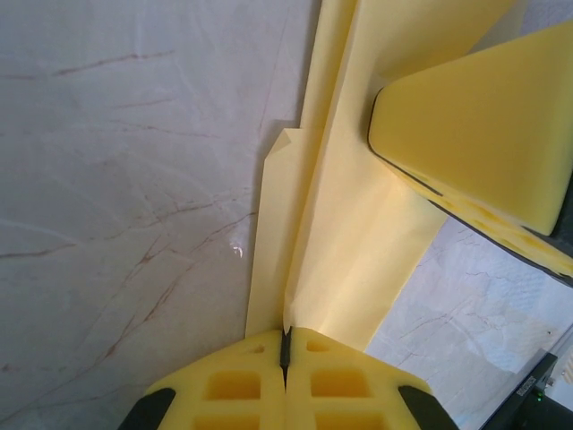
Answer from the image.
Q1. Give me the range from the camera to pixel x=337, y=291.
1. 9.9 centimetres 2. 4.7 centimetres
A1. 1

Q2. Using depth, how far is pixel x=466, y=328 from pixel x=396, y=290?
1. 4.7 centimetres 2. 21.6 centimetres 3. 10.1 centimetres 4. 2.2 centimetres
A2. 3

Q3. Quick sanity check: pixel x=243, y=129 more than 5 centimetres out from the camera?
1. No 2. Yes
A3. 2

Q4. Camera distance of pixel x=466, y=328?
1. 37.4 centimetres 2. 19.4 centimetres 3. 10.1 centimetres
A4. 2

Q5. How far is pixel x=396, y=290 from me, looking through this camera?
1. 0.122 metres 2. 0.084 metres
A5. 1

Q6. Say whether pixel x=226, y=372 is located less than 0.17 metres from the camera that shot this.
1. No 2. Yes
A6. 2

